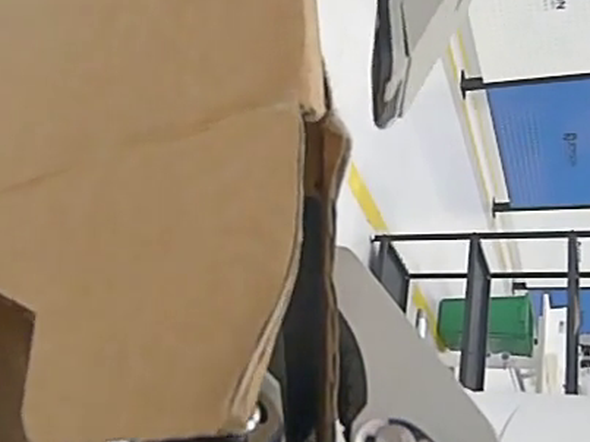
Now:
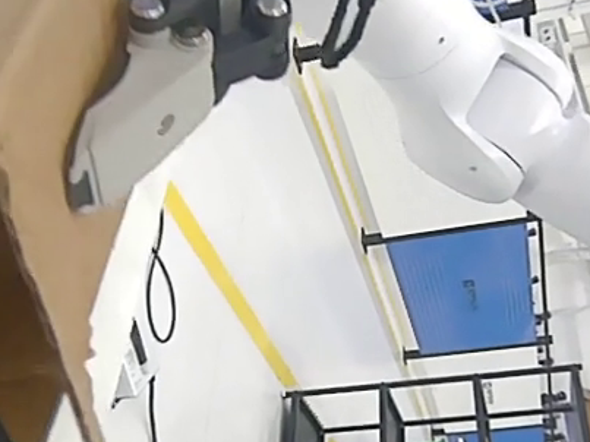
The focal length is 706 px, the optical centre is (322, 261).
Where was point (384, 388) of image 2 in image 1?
[474, 238]
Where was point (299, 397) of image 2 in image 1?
[387, 241]
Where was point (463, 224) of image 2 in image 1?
[570, 72]
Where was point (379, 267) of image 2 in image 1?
[477, 114]
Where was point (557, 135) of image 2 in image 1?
out of view
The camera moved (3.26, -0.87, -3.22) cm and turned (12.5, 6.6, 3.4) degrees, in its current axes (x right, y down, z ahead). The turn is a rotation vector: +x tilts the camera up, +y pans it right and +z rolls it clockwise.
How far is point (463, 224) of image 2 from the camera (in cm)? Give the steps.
Same point in image 1: (570, 72)
Lens distortion: small
Without the rotation = (570, 72) rotated by (-12.5, -6.6, -3.4) degrees = (468, 223)
Disparity in x = 468 - 463 = 5 px, too small to triangulate
Depth ~ 411.3 cm
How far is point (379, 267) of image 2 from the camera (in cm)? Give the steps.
Same point in image 1: (477, 114)
Lens distortion: small
Without the rotation = (477, 114) rotated by (-12.5, -6.6, -3.4) degrees = (387, 265)
Disparity in x = 387 - 379 = 8 px, too small to triangulate
Depth ~ 424.6 cm
